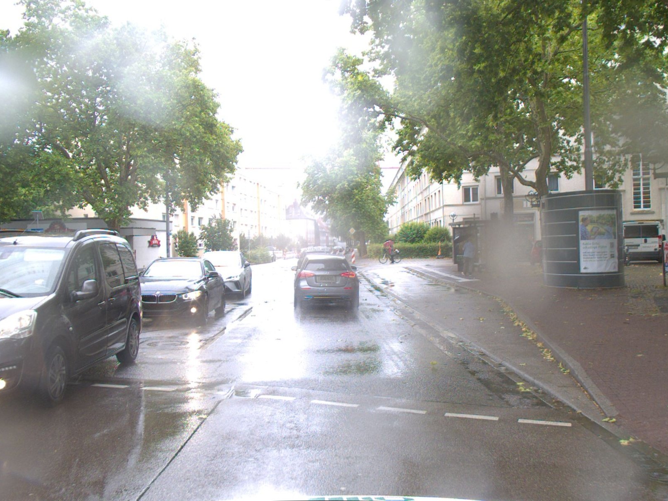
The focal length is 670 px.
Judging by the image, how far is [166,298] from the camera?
46.7ft

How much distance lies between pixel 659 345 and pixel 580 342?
1.05 metres

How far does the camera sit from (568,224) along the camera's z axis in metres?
19.9

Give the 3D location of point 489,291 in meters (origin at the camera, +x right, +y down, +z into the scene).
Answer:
(5.15, 1.30, 22.37)

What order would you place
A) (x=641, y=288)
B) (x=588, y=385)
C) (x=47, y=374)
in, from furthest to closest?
(x=641, y=288) > (x=588, y=385) > (x=47, y=374)

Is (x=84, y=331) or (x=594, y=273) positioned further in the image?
(x=594, y=273)

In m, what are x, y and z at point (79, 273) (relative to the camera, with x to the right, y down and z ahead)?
(-2.92, 0.25, 7.68)

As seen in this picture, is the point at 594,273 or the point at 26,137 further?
the point at 26,137

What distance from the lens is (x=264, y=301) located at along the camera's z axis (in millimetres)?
20474

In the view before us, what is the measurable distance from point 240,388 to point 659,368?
4705 mm

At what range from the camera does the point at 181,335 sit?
46.1 ft

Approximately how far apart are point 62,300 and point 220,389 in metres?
1.90

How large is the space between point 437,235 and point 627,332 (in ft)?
168

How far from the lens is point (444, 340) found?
11.7 m

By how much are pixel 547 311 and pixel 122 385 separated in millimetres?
9879

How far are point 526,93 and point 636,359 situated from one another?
627 inches

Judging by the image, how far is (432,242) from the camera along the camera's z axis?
6021 centimetres

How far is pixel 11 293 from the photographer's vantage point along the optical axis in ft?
20.5

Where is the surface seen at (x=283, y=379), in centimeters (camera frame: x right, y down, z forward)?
(-61, 147, 806)

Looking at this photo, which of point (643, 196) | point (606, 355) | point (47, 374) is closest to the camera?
point (47, 374)

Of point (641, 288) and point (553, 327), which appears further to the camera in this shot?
point (641, 288)

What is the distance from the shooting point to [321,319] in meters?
17.4

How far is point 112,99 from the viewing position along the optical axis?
141 ft
